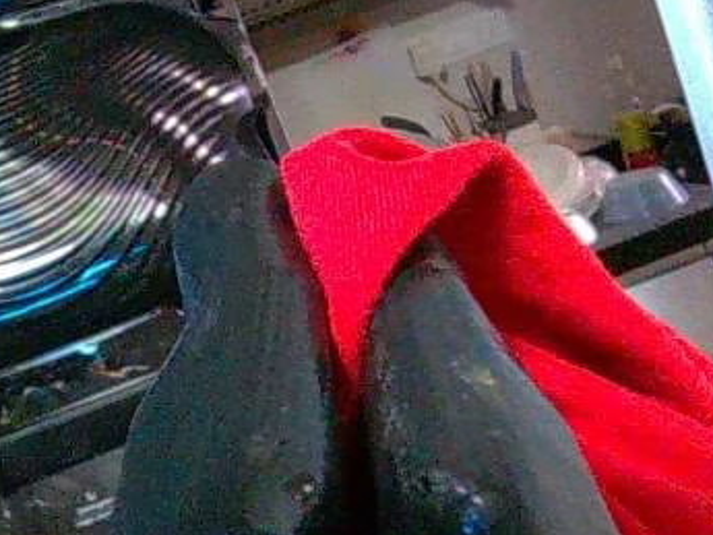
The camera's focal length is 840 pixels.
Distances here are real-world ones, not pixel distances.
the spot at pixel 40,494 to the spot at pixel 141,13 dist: 46.7 centimetres.
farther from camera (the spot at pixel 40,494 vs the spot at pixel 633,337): The spot at pixel 40,494.
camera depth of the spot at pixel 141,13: 74.4 centimetres.
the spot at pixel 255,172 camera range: 8.4 centimetres.
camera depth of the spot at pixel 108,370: 73.8 centimetres.
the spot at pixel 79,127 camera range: 71.9 centimetres.
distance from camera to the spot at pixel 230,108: 76.9 centimetres.
